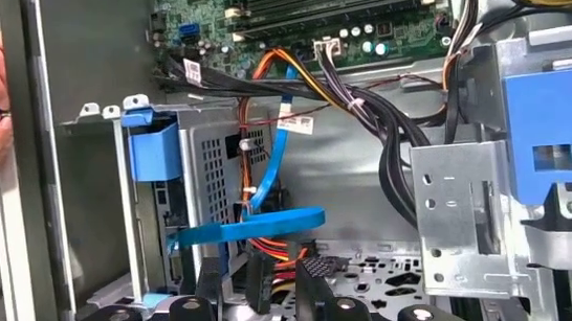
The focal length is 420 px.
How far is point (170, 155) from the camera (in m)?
0.227
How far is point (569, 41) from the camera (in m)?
0.141
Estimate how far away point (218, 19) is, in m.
0.360
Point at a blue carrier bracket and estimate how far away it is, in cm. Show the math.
Pixel: (537, 98)
Edge pixels: (536, 74), (548, 192)
Apparent span = sqrt((548 - 536)^2 + (192 - 74)^2) = 119 px
Physical span ≈ 4.1 cm
Depth = focal length * physical span / apparent span = 420 * 4.1 / 119 = 14.5 cm
